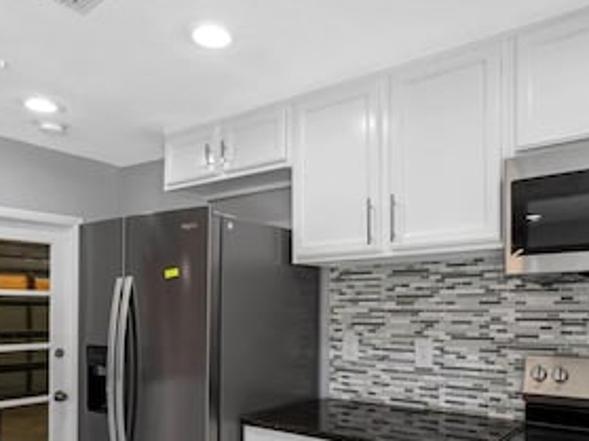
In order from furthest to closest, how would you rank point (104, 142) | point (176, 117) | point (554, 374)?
point (104, 142), point (176, 117), point (554, 374)

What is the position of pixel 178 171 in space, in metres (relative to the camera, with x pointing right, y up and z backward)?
(-0.62, 0.24, -3.18)

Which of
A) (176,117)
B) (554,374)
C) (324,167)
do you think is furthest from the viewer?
(176,117)

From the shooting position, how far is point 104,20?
2188 millimetres

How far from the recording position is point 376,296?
2707 millimetres

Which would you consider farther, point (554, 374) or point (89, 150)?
point (89, 150)

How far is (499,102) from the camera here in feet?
6.78

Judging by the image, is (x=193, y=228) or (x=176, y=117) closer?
(x=193, y=228)

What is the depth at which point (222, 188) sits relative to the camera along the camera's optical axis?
127 inches

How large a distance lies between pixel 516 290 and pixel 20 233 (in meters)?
2.99

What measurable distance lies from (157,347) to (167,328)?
0.11 m

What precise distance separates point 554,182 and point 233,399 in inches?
58.8

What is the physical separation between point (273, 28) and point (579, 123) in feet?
3.69

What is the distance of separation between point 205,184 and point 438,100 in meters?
1.38

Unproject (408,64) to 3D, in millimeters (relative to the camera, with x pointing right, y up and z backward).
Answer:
(461, 601, -2334)

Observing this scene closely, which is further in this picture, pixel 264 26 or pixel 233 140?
pixel 233 140

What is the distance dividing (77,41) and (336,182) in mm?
1148

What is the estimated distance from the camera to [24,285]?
11.9 feet

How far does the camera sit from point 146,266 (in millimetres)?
2543

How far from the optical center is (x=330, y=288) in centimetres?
288

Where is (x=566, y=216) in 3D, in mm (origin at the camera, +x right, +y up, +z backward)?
(881, 6, -1790)

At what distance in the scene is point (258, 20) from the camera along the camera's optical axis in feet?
7.05

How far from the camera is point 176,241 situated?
2434 mm
